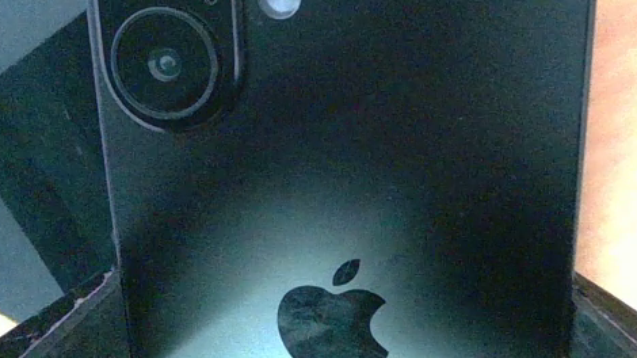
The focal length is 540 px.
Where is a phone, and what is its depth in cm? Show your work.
Location: (342, 11)
Edges: (100, 124), (584, 124)
Size in pixels = 584 - 100 = 484 px
Real size: about 6.8 cm
Distance = focal length * real size / size in pixels = 540 * 6.8 / 484 = 7.6 cm
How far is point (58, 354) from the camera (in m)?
0.070
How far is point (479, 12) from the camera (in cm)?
6.9
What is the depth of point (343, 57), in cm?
7.3
